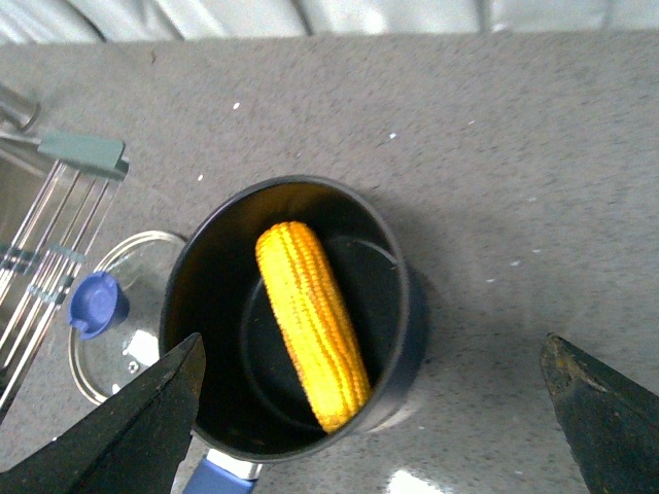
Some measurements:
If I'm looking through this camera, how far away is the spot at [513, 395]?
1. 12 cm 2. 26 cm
2. 26 cm
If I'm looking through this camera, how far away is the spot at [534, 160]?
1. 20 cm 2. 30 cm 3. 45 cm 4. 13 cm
2. 30 cm
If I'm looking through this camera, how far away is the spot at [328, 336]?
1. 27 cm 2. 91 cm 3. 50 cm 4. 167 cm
1. 27 cm
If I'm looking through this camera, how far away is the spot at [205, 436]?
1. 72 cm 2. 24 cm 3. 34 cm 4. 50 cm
2. 24 cm
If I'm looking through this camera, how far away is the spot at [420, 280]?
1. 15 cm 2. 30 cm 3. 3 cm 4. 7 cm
2. 30 cm
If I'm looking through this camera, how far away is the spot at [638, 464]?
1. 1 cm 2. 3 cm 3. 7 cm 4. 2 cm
3. 7 cm
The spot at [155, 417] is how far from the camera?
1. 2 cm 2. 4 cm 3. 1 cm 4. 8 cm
4. 8 cm
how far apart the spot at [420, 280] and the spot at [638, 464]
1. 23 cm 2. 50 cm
1. 23 cm
